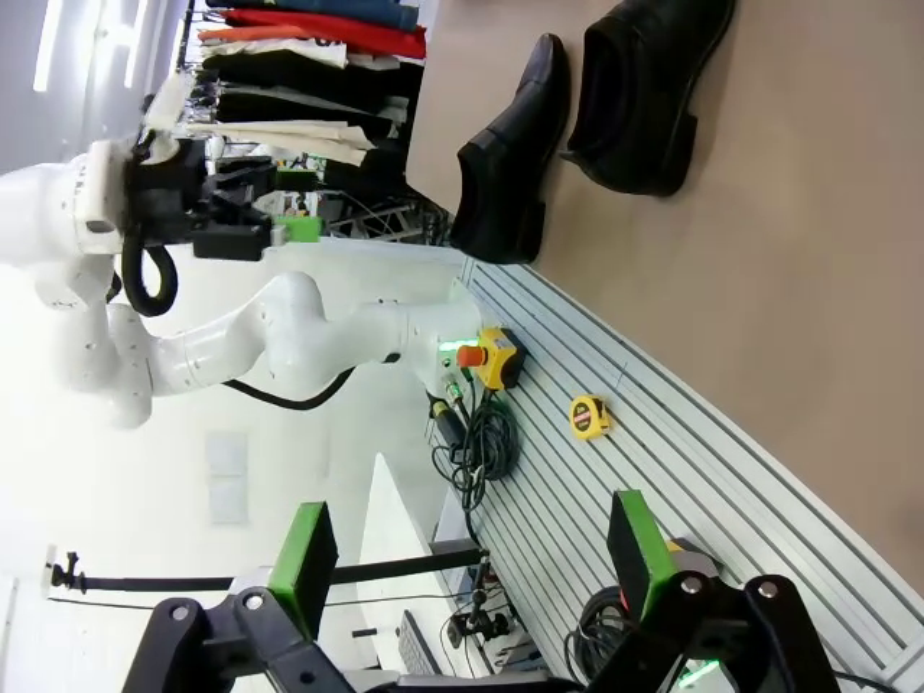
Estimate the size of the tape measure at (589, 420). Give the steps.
True size ≈ 5.9 cm
Endpoints: (583, 395), (594, 437)
Size in pixels = √((594 - 583)² + (437 - 395)²) = 43 px
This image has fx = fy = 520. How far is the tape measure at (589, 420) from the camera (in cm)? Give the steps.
Depth = focal length · true size / size in pixels = 520 · 5.9 / 43 = 71.3 cm
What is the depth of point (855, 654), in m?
0.319
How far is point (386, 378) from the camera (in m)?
2.207
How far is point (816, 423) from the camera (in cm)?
28.2
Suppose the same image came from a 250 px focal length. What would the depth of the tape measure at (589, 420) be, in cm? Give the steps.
Depth = focal length · true size / size in pixels = 250 · 5.9 / 43 = 34.3 cm
